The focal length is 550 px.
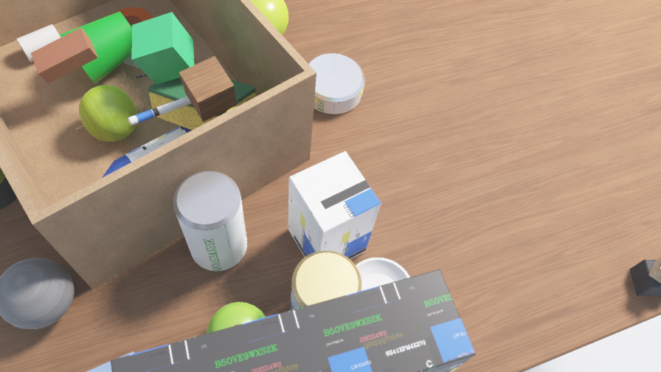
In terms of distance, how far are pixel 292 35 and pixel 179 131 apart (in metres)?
0.258

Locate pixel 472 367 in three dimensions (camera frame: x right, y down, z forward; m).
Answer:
(0.156, 0.199, 0.606)

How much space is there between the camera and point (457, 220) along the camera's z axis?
0.694 meters

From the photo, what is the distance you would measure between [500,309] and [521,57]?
0.402 metres

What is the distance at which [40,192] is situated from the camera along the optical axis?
602 mm

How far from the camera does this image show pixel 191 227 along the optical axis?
53.6 cm

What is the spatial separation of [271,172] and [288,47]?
6.38 inches

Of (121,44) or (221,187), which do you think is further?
(121,44)

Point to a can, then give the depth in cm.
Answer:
(337, 83), 74.1 cm

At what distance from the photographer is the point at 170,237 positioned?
0.641m

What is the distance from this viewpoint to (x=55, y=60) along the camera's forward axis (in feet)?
2.150

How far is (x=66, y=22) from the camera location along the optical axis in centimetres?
80.0

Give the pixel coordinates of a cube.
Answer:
[161,48]

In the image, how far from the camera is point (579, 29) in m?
0.876

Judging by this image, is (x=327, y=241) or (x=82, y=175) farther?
(x=82, y=175)

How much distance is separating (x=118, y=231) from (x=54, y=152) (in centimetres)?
20.6

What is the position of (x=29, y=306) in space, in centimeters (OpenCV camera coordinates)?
(-29.4, 11.8, 54.1)

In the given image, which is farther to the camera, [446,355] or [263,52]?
[263,52]

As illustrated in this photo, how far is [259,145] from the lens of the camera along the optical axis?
61.0 cm

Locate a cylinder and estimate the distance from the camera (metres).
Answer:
(37,40), 0.740 metres
